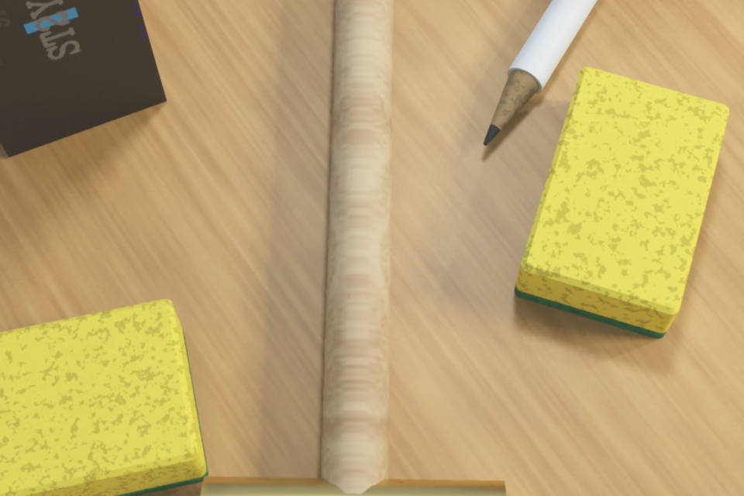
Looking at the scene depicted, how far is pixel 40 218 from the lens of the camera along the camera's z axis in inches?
21.74

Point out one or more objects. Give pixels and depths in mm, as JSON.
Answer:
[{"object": "sponge", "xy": [623, 203], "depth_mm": 521}]

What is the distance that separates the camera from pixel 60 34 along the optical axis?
50.3 cm

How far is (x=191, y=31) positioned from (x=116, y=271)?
0.385ft

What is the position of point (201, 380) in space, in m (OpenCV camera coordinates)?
(-0.067, 0.052, 0.524)

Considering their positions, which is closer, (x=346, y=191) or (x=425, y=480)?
(x=425, y=480)

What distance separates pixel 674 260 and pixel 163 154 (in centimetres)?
21.6

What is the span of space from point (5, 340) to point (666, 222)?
0.837 feet

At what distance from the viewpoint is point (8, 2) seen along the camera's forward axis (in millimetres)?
475

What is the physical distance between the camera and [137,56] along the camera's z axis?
1.757 feet

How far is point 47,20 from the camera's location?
1.616 feet

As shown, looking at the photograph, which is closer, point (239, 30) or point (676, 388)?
point (676, 388)

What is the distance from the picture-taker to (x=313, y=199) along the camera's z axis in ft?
1.822

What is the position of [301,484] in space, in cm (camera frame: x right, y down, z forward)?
(-2.6, 8.6, 48.3)

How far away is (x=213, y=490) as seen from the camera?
1.579 feet

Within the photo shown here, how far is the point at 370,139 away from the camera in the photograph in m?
0.539

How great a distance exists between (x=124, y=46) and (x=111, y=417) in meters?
0.148
